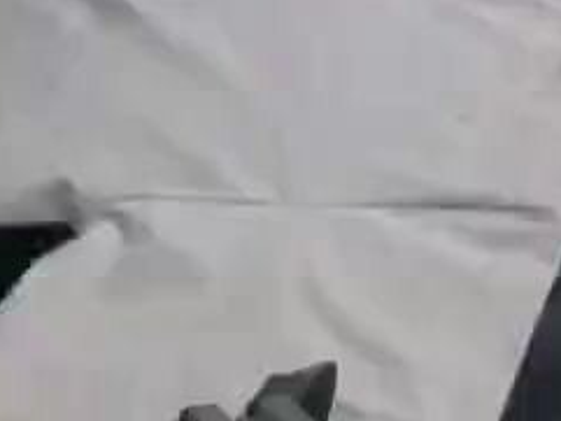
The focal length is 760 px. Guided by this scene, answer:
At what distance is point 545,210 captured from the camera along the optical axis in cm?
30.0

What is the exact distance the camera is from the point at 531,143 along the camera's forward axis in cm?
33.6

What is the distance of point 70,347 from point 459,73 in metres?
0.231

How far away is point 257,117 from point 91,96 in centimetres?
9.8

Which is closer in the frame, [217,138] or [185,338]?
[185,338]

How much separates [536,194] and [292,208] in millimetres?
104

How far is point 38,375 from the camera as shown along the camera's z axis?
0.277 metres

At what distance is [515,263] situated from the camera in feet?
0.925

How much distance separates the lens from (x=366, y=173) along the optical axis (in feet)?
1.119

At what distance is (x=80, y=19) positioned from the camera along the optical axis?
0.503 m

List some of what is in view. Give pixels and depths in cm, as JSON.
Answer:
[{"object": "T-shirt", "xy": [231, 82], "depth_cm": 42.1}]

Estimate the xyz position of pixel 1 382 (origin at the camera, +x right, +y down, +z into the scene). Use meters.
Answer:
(-0.089, 0.056, 0.274)

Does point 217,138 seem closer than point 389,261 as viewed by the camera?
No

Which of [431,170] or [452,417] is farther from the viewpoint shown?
[431,170]

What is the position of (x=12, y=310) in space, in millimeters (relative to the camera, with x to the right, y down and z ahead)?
(-93, 36, 299)

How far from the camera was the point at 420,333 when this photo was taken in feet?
0.872

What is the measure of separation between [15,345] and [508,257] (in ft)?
0.587

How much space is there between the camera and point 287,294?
0.290 meters
